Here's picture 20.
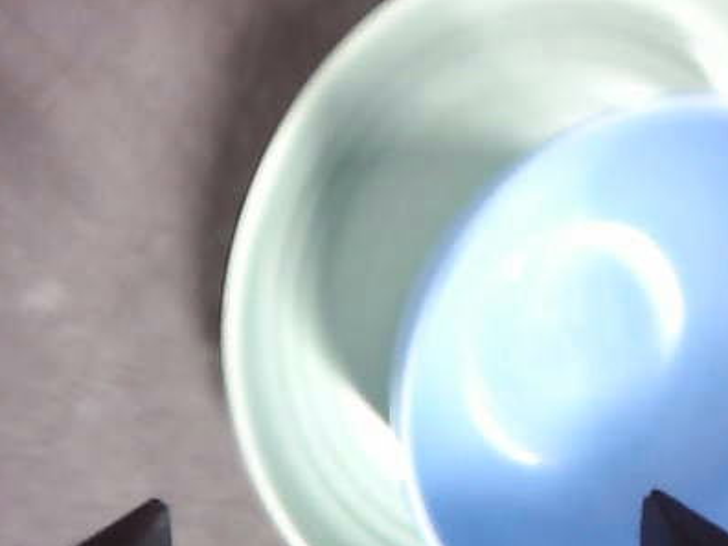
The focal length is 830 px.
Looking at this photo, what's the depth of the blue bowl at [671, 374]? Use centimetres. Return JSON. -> {"answer_cm": 25.1}
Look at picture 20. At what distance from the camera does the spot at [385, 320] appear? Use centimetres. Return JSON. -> {"answer_cm": 23.0}
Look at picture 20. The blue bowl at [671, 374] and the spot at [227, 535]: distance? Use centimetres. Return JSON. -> {"answer_cm": 14.1}
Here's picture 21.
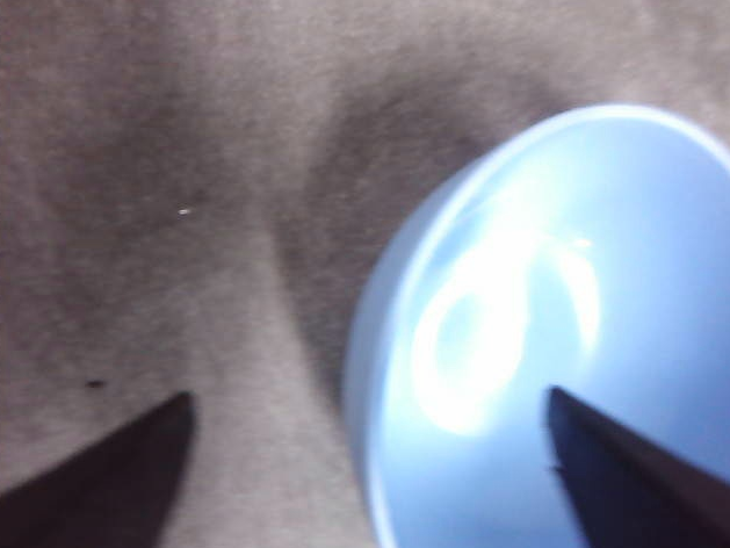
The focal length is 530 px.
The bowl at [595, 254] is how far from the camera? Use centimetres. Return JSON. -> {"answer_cm": 17.0}
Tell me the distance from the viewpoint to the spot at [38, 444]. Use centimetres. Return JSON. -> {"answer_cm": 12.7}
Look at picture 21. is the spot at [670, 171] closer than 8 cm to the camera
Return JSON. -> {"answer": false}
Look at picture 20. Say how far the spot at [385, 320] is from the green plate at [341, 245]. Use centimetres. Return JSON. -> {"answer_cm": 2.5}
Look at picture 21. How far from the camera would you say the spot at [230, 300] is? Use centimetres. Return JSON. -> {"answer_cm": 14.3}
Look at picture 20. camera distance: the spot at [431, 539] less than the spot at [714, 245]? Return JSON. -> {"answer": true}
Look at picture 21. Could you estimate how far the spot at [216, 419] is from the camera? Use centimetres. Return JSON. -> {"answer_cm": 14.3}
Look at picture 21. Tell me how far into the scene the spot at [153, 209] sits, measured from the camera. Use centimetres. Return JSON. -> {"answer_cm": 13.4}
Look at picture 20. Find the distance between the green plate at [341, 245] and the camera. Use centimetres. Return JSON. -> {"answer_cm": 22.3}
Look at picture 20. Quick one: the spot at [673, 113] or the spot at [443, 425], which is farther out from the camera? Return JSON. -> {"answer": "spot at [443, 425]"}
